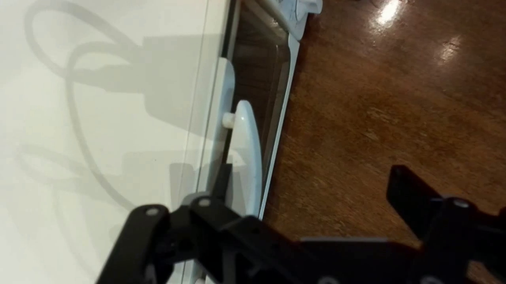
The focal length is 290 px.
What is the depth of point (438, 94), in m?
0.31
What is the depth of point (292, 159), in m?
0.37
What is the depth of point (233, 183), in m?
0.16
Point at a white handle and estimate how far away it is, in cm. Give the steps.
Pixel: (245, 157)
Edges: (227, 159), (261, 157)
Apparent span = √((261 - 227)² + (159 - 157)²) = 34 px
Real span ≈ 2.1 cm
Distance from the camera = focal length × real span / apparent span = 290 × 2.1 / 34 = 17.9 cm
